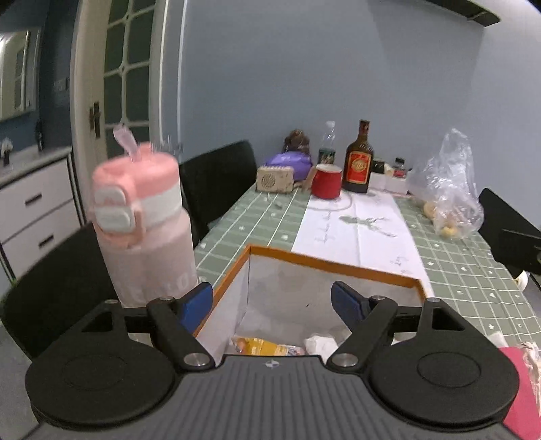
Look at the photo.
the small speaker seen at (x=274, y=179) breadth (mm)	78
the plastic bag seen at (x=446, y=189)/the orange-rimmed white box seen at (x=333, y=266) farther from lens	plastic bag
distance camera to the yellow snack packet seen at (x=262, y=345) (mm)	246
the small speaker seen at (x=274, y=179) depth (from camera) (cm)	74.1
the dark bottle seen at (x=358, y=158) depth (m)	0.769
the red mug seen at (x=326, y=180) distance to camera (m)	0.716
